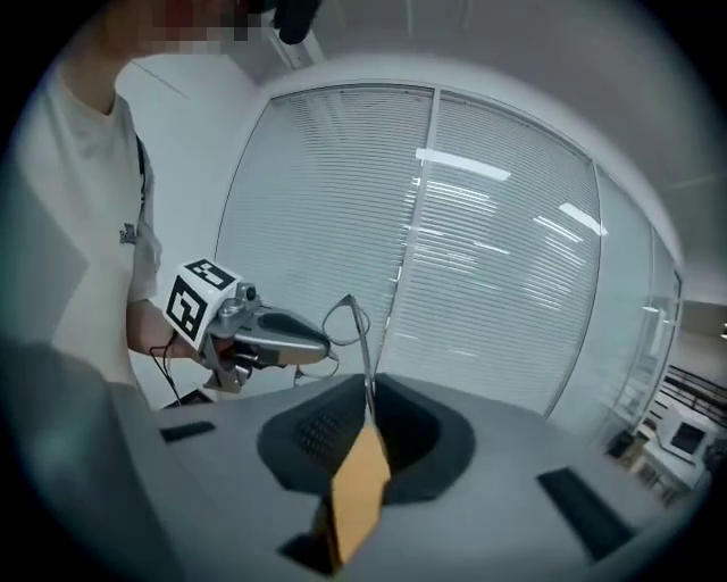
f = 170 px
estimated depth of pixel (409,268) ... 668 mm
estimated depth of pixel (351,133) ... 655 mm
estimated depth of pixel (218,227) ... 794 mm
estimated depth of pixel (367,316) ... 713 mm
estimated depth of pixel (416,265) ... 666 mm
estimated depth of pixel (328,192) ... 694 mm
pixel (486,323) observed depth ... 636 mm
